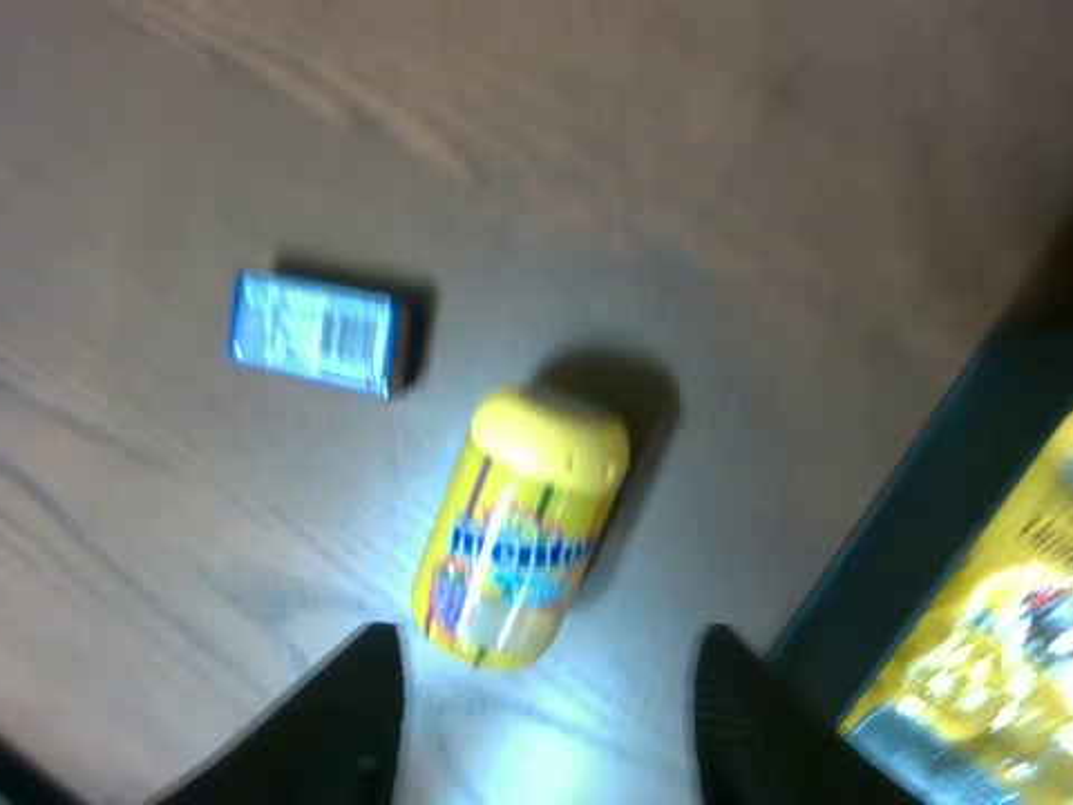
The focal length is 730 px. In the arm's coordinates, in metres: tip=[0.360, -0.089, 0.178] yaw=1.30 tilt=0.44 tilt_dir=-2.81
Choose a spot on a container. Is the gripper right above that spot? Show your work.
Container: at (544, 459)
Spot straight below the gripper: (667, 445)
Offset right in the picture ≈ -0.034 m
Offset up in the picture ≈ 0.002 m
Picture right, in the arm's axes = (cos(yaw), sin(yaw)) = (cos(1.30), sin(1.30)) = (0.267, 0.964)
Picture up, in the arm's axes = (-sin(yaw), cos(yaw)) = (-0.964, 0.267)
Move = offset right × picture right + offset up × picture up = -0.034 × (0.267, 0.964) + 0.002 × (-0.964, 0.267) = (-0.011, -0.032) m
New position = tip + move = (0.360, -0.089) + (-0.011, -0.032) = (0.349, -0.121) m
Distance to move = √((-0.011)² + (-0.032)²) = 0.034 m
Lined up (within 0.02 m)? 0.034 ≥ 0.02, so no
